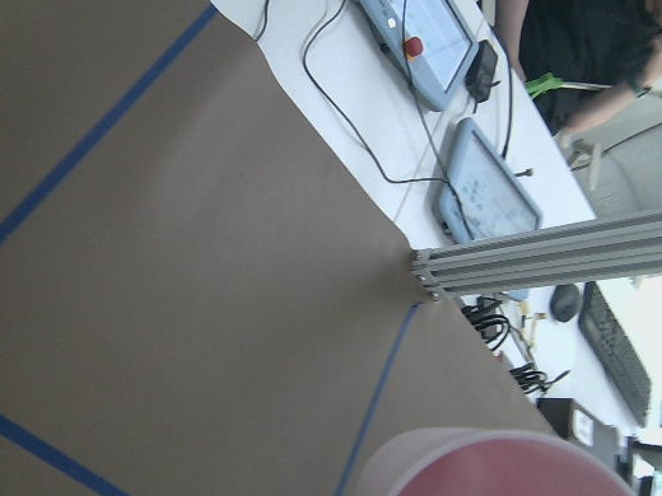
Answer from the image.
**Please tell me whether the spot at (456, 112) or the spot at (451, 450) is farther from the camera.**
spot at (456, 112)

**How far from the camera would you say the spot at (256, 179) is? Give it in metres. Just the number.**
0.61

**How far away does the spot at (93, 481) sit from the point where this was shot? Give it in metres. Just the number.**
0.44

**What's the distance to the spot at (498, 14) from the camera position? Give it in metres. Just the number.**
1.55

